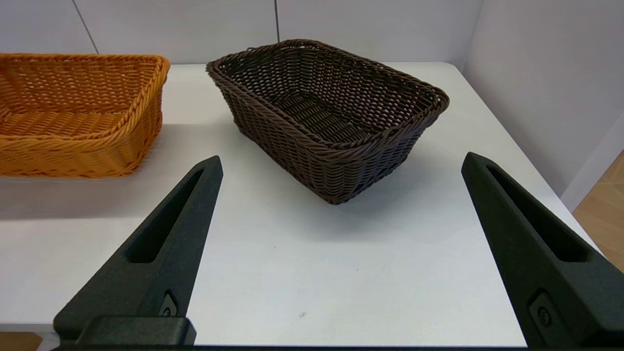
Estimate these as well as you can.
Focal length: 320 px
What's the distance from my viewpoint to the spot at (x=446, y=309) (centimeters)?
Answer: 27.4 cm.
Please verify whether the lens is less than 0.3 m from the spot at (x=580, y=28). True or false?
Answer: False.
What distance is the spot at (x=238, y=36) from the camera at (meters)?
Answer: 0.688 m.
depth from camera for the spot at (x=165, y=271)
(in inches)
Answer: 3.0 in.
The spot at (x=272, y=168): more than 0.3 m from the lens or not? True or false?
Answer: True.
